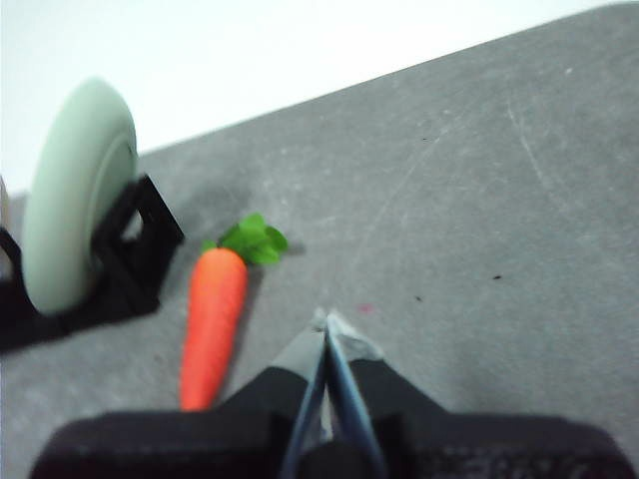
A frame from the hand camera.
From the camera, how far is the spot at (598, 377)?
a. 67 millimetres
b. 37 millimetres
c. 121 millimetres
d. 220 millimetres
d

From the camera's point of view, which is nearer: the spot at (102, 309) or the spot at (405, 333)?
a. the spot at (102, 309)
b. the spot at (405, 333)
b

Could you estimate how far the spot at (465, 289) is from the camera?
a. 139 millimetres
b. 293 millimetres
b

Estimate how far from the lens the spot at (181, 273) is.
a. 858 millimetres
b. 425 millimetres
b

